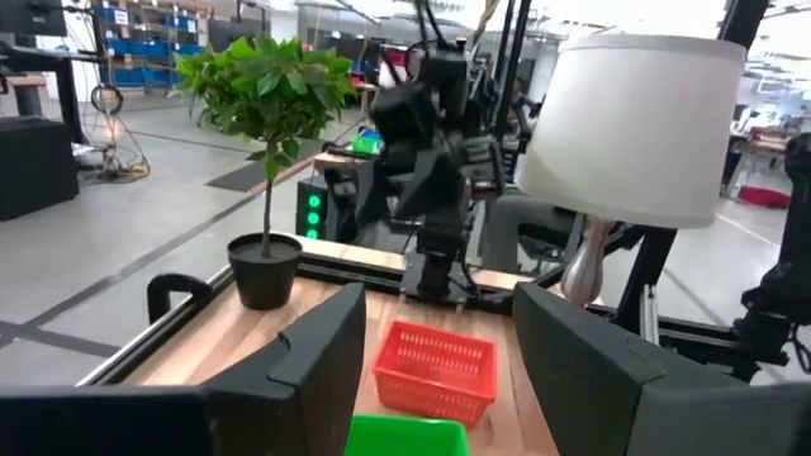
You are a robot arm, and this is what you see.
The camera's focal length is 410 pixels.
Estimate the straight-line distance from the gripper tips to the green basket at column 384, row 436. Use cm. -> 35.8
Estimate the straight-line distance from the gripper tips to the lampshade. Use cm. -> 44.6
